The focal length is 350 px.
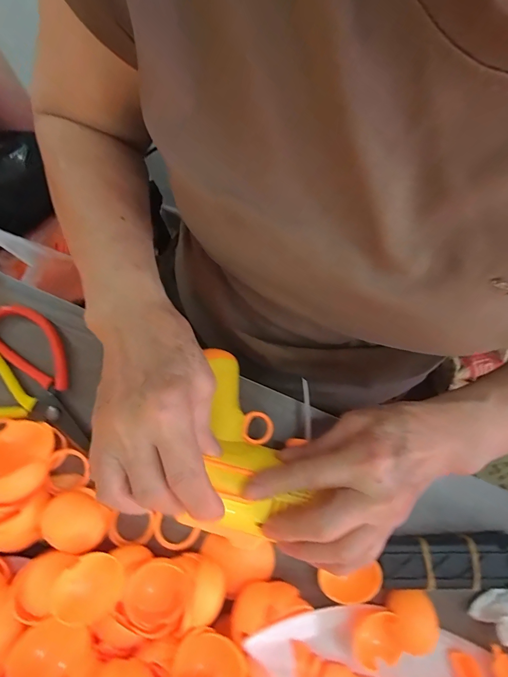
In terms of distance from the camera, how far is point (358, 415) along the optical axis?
0.233 m

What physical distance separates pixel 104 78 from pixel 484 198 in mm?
228

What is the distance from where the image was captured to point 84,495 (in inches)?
10.22

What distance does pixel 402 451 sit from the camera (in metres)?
0.206

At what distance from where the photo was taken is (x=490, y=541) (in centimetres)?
25.1

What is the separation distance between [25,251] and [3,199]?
0.118 m

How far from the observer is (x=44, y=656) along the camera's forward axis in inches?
8.31

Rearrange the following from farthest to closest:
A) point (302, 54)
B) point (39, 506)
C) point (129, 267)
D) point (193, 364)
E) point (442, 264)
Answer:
point (39, 506), point (129, 267), point (193, 364), point (442, 264), point (302, 54)

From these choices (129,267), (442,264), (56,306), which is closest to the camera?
(442,264)

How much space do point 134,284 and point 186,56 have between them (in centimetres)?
11.8

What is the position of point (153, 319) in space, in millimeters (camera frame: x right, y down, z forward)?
(-59, -11, 203)

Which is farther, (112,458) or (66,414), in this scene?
(66,414)

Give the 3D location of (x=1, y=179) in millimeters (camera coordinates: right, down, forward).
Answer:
(-375, -237, 518)

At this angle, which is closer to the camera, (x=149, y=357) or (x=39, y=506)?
(x=149, y=357)

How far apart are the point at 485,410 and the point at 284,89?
226 millimetres

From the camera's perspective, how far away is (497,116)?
0.131 m

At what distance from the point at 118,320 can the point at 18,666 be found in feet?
0.708

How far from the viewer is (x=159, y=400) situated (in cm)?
17.2

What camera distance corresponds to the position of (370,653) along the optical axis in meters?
0.248

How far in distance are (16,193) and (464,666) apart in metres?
0.726

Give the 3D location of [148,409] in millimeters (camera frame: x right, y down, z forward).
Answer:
(-52, 35, 170)

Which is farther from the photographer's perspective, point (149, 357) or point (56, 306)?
point (56, 306)

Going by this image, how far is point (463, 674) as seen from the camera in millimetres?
244
